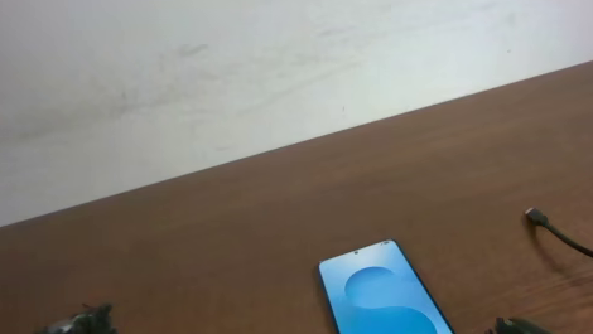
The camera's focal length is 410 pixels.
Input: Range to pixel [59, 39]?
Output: approx. 0.540 m
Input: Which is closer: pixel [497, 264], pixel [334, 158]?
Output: pixel [497, 264]
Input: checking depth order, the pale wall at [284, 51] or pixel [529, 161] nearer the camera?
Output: pixel [529, 161]
